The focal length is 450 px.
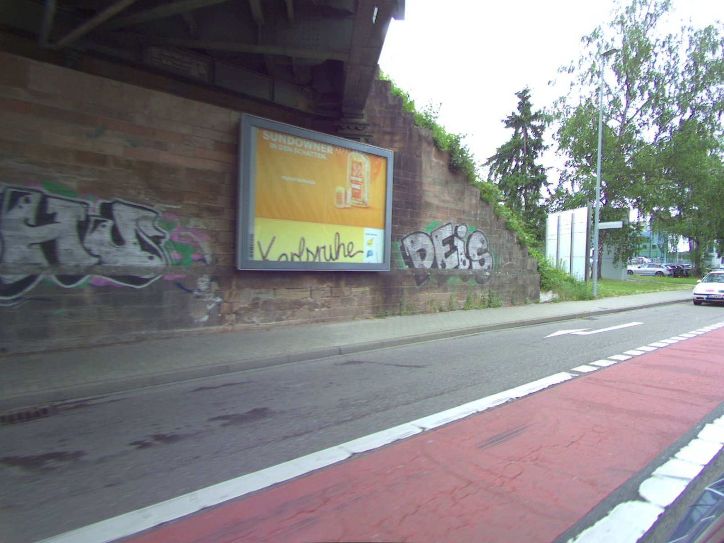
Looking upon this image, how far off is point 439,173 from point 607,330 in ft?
18.5

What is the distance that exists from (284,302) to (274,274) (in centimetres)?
61

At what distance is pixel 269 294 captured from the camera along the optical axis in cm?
900

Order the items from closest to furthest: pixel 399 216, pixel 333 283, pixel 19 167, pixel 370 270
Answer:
pixel 19 167, pixel 333 283, pixel 370 270, pixel 399 216

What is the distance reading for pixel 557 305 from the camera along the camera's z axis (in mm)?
15320

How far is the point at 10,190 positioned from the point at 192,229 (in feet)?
8.62

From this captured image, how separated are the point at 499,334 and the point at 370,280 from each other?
3.16m

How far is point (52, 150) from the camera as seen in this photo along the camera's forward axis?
6615 millimetres

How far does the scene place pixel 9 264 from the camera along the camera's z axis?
6328 millimetres

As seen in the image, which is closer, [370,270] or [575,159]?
[370,270]

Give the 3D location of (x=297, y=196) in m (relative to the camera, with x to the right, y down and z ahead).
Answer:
(-1.32, -1.47, 9.09)

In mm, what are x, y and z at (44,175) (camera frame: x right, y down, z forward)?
(-4668, -1352, 6547)

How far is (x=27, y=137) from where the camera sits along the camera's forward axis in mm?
6407

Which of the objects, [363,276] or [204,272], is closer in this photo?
[204,272]

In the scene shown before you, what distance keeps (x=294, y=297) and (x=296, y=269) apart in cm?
66

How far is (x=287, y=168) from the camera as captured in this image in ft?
29.3

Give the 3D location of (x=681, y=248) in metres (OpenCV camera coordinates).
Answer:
(31.50, -2.17, 44.50)

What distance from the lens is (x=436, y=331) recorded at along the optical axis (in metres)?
9.48

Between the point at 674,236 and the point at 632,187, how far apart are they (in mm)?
20887

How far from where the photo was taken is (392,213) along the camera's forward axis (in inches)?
445

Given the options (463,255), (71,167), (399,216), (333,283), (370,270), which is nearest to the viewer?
(71,167)

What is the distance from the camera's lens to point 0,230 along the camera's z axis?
20.5 feet

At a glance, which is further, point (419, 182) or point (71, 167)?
point (419, 182)
